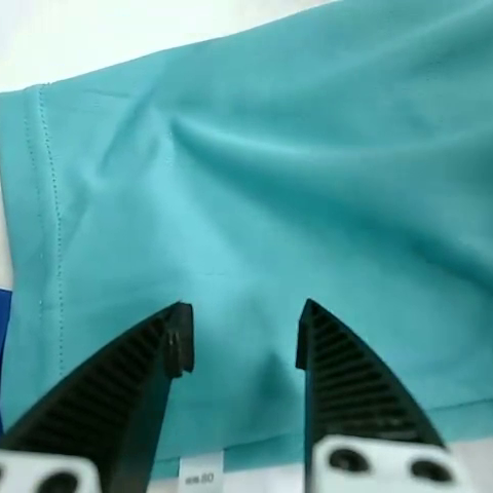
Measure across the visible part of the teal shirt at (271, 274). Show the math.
Real span: about 16.1 cm
Endpoints: (266, 24), (276, 466)
Span in pixels = sqrt((276 - 266)^2 + (466 - 24)^2) = 442 px
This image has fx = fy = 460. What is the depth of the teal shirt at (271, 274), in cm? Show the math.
Depth = focal length * real span / span in pixels = 460 * 16.1 / 442 = 16.8 cm
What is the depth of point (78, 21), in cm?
21.2
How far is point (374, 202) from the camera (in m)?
0.154
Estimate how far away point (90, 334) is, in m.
0.160
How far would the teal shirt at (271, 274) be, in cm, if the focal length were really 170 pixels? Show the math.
Depth = focal length * real span / span in pixels = 170 * 16.1 / 442 = 6.2 cm
